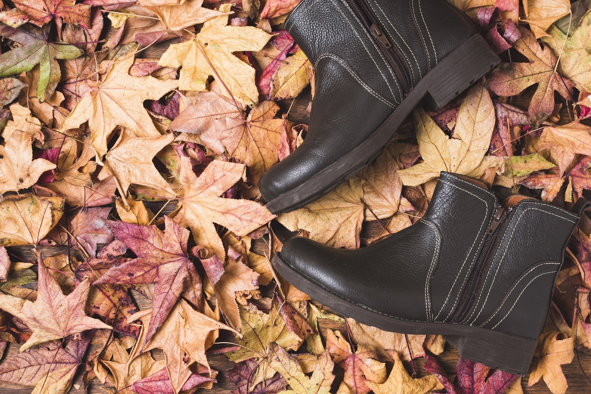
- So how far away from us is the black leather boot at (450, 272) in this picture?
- about 49.3 centimetres
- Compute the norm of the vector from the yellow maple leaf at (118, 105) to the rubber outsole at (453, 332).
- about 42.2 centimetres
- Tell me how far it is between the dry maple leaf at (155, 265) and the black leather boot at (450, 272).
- about 30.2 centimetres
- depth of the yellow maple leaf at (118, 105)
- about 55.3 centimetres
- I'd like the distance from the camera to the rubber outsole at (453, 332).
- about 50.4 centimetres
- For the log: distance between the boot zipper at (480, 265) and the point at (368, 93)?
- about 19.9 centimetres
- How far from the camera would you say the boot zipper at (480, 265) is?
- about 49.2 centimetres
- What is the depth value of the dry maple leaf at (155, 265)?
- about 53.8 centimetres
